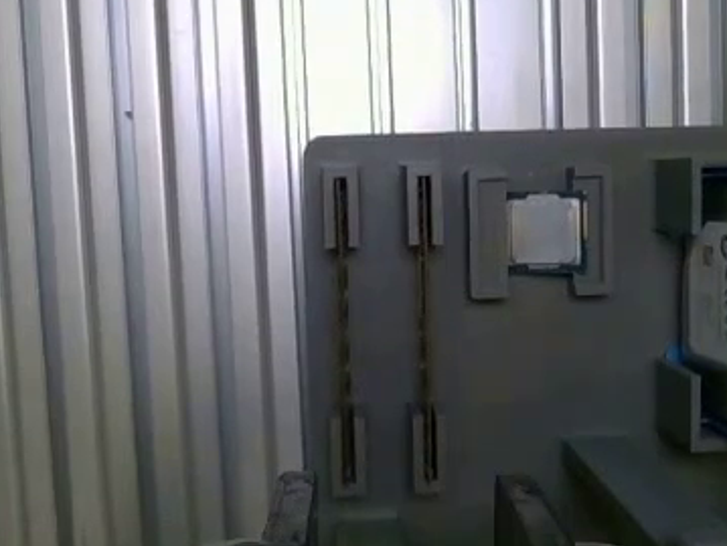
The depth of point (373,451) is 0.38 m.
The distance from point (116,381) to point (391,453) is 0.13 m.
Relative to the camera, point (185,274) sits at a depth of 0.37 m.
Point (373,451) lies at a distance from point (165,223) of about 0.14 m.
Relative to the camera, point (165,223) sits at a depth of 0.37 m.
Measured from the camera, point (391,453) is 0.38 m away.
